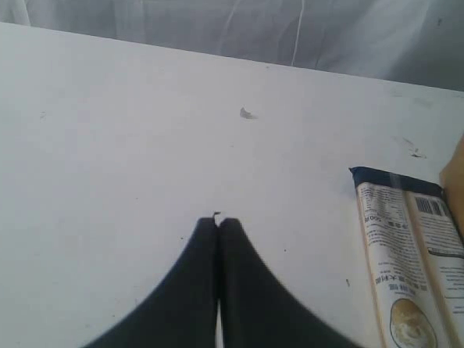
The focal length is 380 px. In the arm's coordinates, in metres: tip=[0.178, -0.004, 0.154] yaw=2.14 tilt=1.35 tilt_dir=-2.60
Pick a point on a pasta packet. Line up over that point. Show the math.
Pasta packet: at (409, 262)
Spot straight below the gripper: below the image
Gap right in the image ≈ 0.175 m
Gap up in the image ≈ 0.124 m
Image right, in the arm's axes = (cos(yaw), sin(yaw)) = (cos(2.14), sin(2.14)) = (-0.539, 0.842)
Image up, in the arm's axes = (-sin(yaw), cos(yaw)) = (-0.842, -0.539)
Move = gap right × image right + gap up × image up = 0.175 × (-0.539, 0.842) + 0.124 × (-0.842, -0.539) = (-0.199, 0.081) m
Goal = tip + move = (0.178, -0.004) + (-0.199, 0.081) = (-0.021, 0.077) m
Length of the move = √((-0.199)² + 0.081²) = 0.215 m
Already lined up (within 0.02 m)? 0.215 ≥ 0.02, so no
